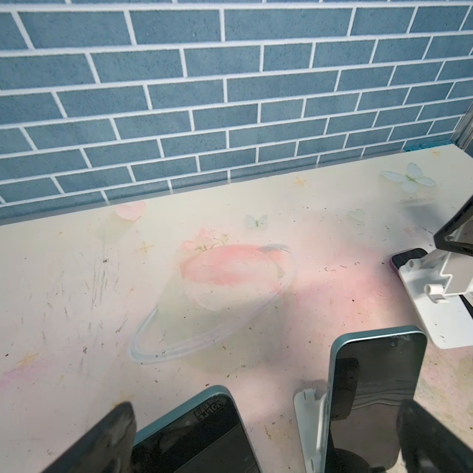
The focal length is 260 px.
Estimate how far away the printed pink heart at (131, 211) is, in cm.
46.4
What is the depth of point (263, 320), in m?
0.378
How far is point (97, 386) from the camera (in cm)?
31.8
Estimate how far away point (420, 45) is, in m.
0.505
